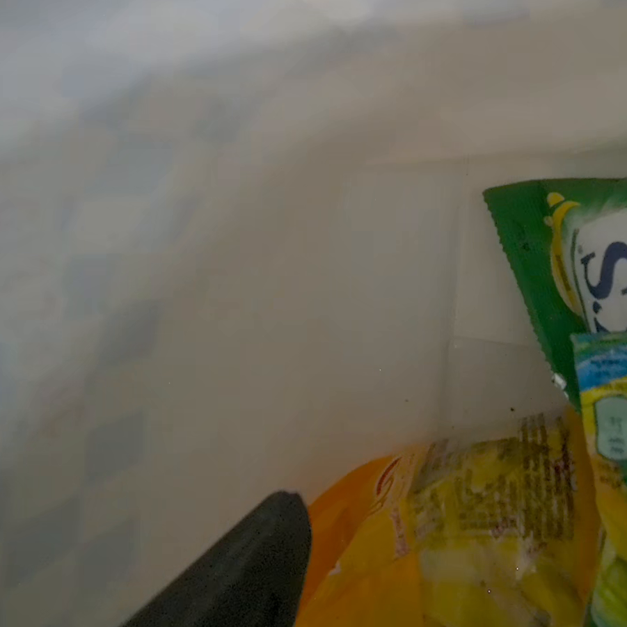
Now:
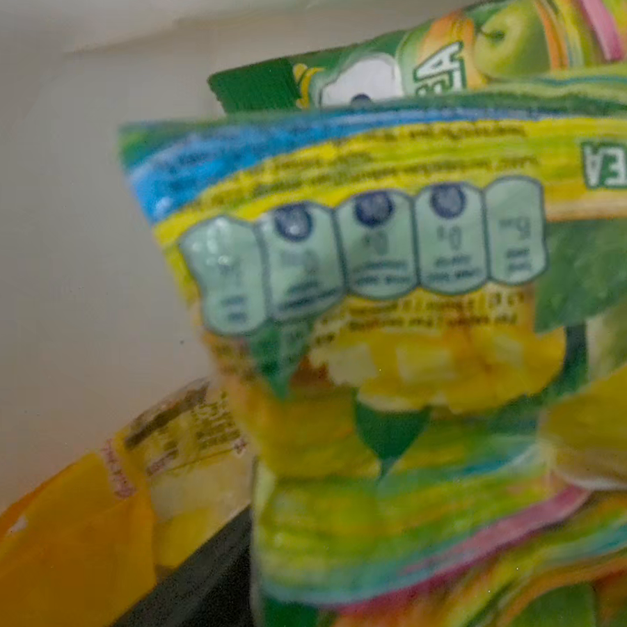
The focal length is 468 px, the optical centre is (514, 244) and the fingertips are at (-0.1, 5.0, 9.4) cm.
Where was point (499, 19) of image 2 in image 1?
out of view
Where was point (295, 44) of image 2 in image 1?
[547, 171]
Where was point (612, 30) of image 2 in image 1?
out of view
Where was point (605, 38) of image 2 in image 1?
out of view
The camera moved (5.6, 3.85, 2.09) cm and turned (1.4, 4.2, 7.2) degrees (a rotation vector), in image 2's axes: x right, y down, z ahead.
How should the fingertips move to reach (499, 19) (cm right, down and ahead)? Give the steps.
In image 1: out of view, so can't triangulate
Estimated depth ~ 9.9 cm
Right of the camera ~ -0.3 cm
Down from the camera ~ -4.5 cm
Offset = (right, down, depth) - fingertips = (-0.3, -4.5, 9.9) - (-0.1, 5.0, 9.4) = (-0.2, -9.5, 0.5) cm
Between the fingers? no
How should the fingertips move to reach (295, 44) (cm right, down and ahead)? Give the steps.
In image 1: (547, 171)
Lens distortion: small
With the camera's turn undone = (547, 171) rotated by (-1.4, -4.2, -7.2) degrees = (504, 181)
Parallax in x = 504 - 295 = 209 px
Pixels from centre = 504 - 514 = -10 px
Depth = (focal length * move right - pixels from centre * move ahead) / parallax = (468 * 5.6 - (-10) * 2.09) / 209 = (2620.8 - (-20.9)) / 209 = 2641.7 / 209 = 12.6 cm
Right of the camera ~ -5.9 cm
Down from the camera ~ -5.1 cm
Offset = (right, down, depth) - fingertips = (-5.9, -5.1, 12.6) - (-0.1, 5.0, 9.4) = (-5.8, -10.1, 3.2) cm
Between the fingers? no
